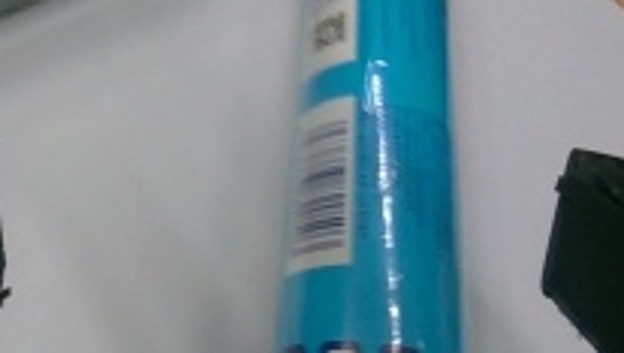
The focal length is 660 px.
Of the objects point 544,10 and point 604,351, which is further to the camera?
point 544,10

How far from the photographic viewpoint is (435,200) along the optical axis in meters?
0.21

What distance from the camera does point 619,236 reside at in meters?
0.08

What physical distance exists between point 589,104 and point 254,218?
17.1 cm

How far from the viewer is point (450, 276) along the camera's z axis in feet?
0.67

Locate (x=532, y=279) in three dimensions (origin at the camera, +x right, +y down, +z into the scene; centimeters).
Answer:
(8.4, 4.0, 27.4)

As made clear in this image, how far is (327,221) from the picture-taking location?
0.682 feet

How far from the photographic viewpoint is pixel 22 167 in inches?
9.61

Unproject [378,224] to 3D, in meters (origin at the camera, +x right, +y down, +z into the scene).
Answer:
(0.019, 0.014, 0.204)

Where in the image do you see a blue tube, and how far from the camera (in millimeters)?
(369, 185), 210 millimeters

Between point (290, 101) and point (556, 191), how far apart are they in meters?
0.12

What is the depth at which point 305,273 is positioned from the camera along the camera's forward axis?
0.20m

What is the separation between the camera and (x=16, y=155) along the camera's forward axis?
9.67 inches

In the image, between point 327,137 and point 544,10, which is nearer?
point 327,137

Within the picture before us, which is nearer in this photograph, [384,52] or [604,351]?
[604,351]

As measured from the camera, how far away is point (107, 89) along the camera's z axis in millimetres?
269

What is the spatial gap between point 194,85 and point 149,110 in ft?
0.08

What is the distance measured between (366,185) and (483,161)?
0.10 meters
